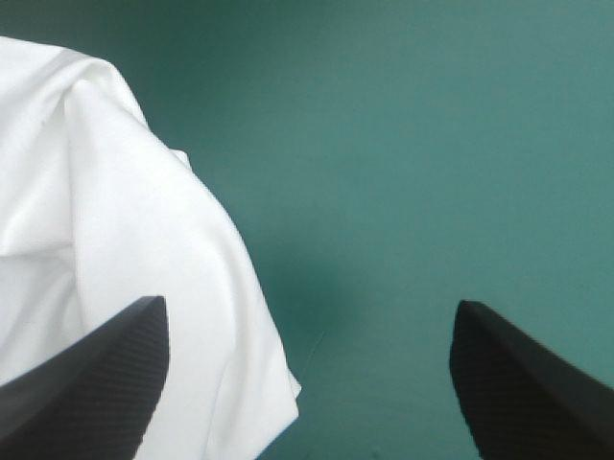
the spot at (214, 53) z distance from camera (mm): 271
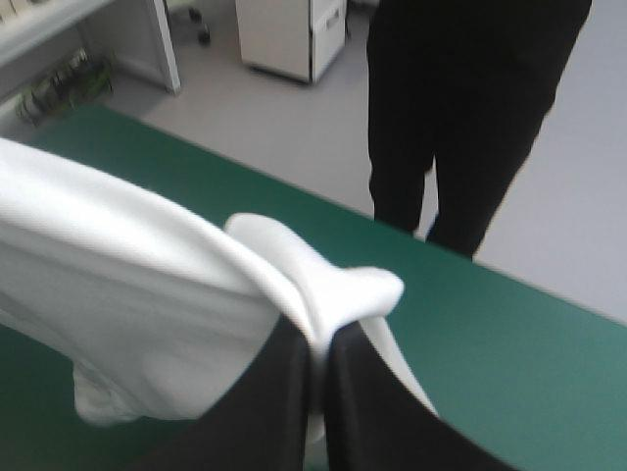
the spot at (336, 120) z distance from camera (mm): 1827
